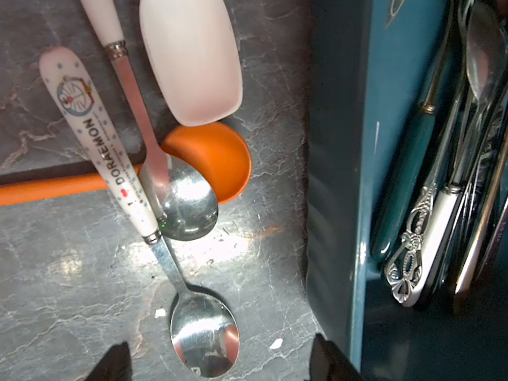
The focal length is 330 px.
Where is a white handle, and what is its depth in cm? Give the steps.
Location: (69, 84)
Opposite edges: (52, 49), (145, 236)
Size in pixels = √((145 − 52)² + (236 − 49)²) = 209 px
Actual size ≈ 8.1 cm
Distance = focal length × actual size / size in pixels = 330 × 8.1 / 209 = 12.8 cm
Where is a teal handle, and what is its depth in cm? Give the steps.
Location: (415, 142)
Opposite edges: (376, 260), (424, 113)
Size in pixels = √((424 − 376)² + (260 − 113)²) = 155 px
Actual size ≈ 8.3 cm
Distance = focal length × actual size / size in pixels = 330 × 8.3 / 155 = 17.7 cm
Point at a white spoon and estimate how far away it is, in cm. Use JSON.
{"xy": [188, 37], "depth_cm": 14.0}
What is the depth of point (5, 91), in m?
0.139
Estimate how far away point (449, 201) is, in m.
0.189
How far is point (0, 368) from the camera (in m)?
0.170
